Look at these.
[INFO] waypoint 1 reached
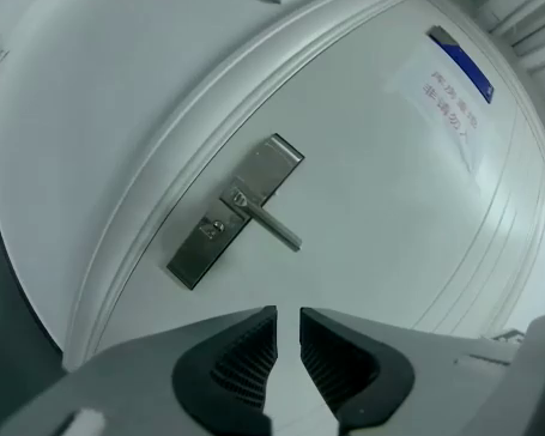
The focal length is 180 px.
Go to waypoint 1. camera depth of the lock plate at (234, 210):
26.7 cm
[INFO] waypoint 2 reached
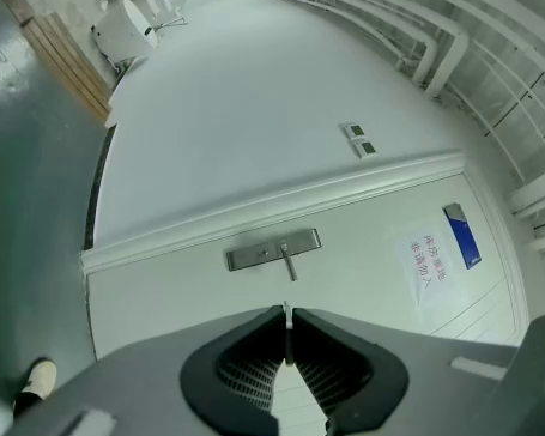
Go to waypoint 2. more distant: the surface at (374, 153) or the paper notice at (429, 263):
the surface at (374, 153)
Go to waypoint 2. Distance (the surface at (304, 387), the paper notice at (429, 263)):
59.7 cm
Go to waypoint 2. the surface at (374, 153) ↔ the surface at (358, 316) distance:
62.9 cm
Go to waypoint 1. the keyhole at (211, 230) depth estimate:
26.9 cm
